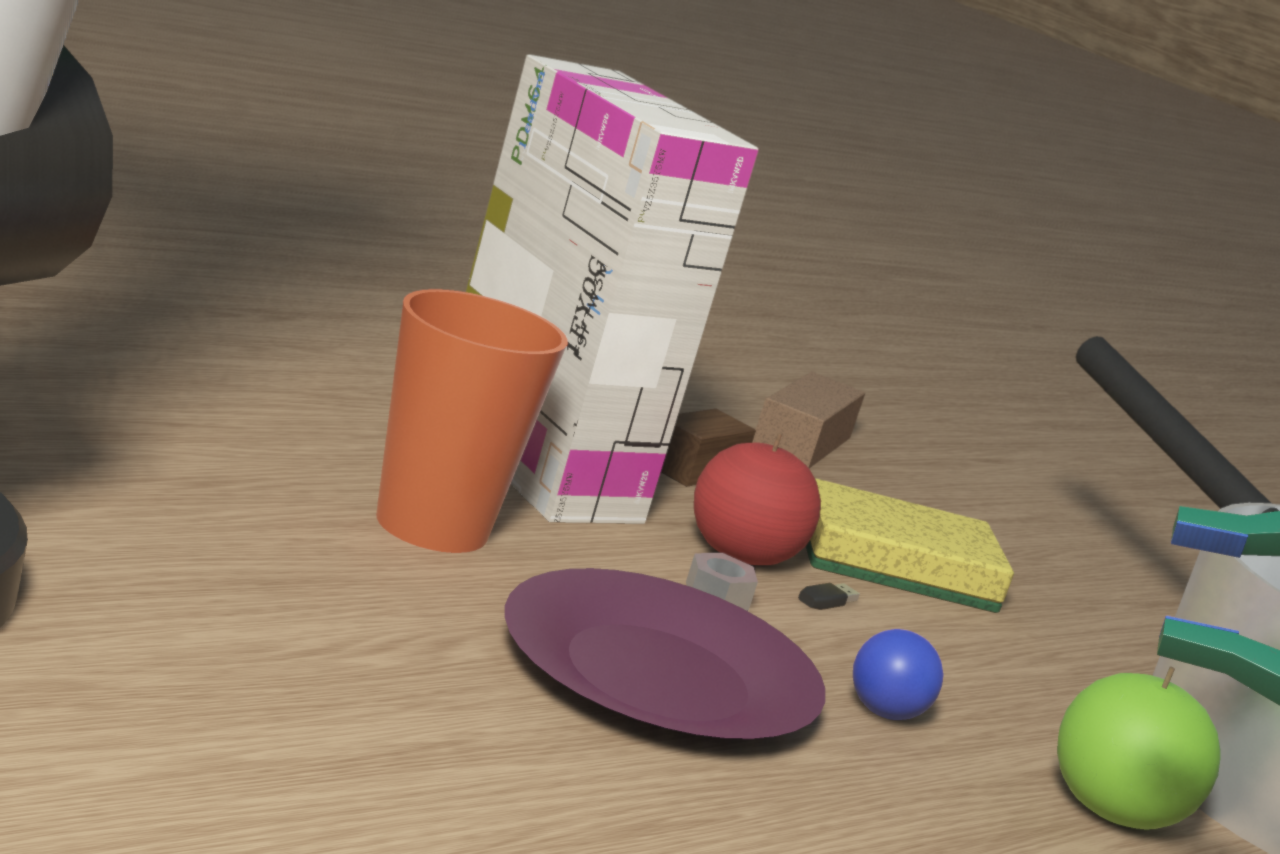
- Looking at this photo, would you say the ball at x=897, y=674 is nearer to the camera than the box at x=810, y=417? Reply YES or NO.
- YES
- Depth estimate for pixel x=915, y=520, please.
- 107.6cm
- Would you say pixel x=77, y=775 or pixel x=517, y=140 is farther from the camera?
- pixel x=517, y=140
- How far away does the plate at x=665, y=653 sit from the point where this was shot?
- 87.6cm
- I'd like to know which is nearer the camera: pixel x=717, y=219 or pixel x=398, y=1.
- pixel x=717, y=219
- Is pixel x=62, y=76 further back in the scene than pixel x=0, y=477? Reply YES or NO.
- NO
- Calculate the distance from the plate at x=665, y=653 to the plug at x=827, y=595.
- 14.1cm
